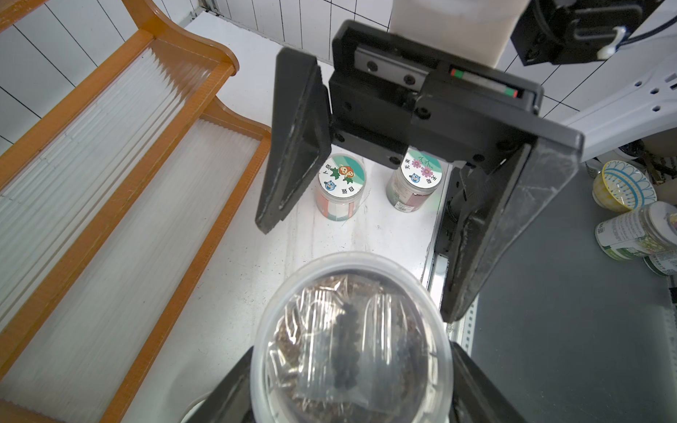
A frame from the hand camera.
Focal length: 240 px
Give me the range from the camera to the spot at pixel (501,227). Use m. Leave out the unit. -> 0.097
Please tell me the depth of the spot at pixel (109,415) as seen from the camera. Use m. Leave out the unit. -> 0.318
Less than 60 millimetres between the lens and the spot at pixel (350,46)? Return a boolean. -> false
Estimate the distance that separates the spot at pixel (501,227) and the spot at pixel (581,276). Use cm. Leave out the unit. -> 57.2
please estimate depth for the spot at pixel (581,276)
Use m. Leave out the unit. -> 0.466
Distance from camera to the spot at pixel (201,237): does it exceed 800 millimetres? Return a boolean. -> false
